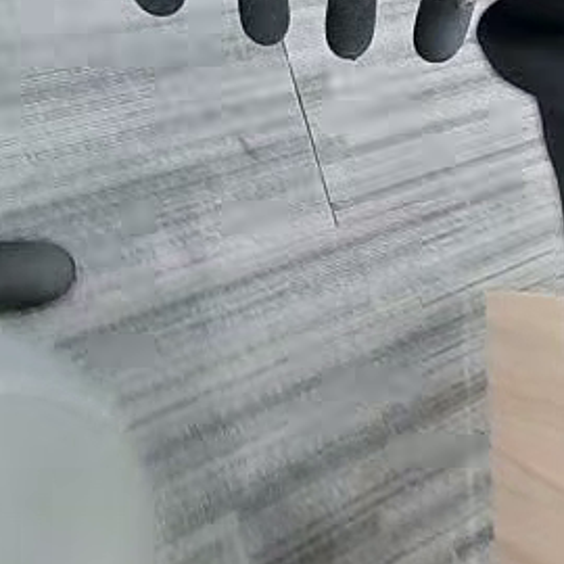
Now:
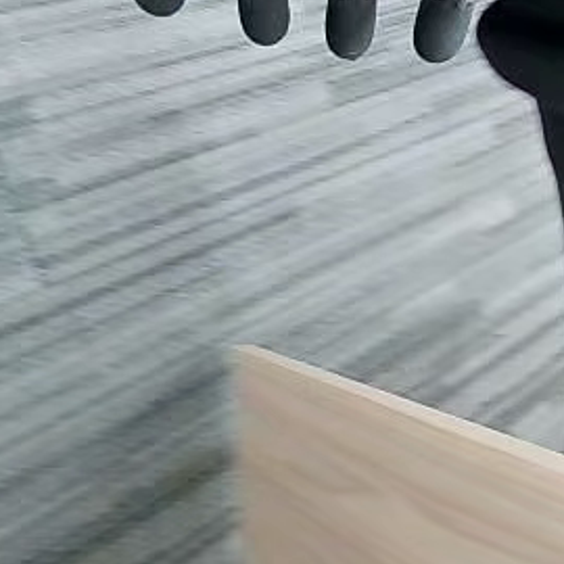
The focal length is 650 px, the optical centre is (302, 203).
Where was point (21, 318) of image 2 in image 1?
[317, 248]
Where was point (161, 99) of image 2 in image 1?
[420, 76]
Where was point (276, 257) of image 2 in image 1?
[507, 220]
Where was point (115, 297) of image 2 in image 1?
[384, 239]
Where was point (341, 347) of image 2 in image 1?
hidden
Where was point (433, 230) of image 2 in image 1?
out of view
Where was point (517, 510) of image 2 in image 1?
out of view
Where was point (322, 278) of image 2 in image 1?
[544, 242]
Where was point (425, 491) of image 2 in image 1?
out of view
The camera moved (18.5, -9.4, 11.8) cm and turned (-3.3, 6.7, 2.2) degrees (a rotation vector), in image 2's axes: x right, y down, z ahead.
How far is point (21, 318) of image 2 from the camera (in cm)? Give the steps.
Same point in image 1: (317, 248)
Lens distortion: small
Without the rotation = (317, 248) rotated by (3.3, -6.7, -2.2) degrees = (242, 211)
Parallax in x = 242 - 21 = 221 px
Pixels from centre = 242 - 302 = -60 px
Depth = (focal length * move right - pixels from centre * move ahead) / parallax = (650 * 18.5 - (-60) * 11.8) / 221 = (12025 - (-708)) / 221 = 12733 / 221 = 57.6 cm
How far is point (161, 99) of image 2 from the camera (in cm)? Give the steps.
Same point in image 1: (420, 76)
Lens distortion: small
Without the rotation = (420, 76) rotated by (3.3, -6.7, -2.2) degrees = (338, 36)
Parallax in x = 338 - 161 = 177 px
Pixels from centre = 338 - 302 = 36 px
Depth = (focal length * move right - pixels from centre * move ahead) / parallax = (650 * 18.5 - 36 * 11.8) / 177 = (12025 - 424.8) / 177 = 11600.2 / 177 = 65.5 cm
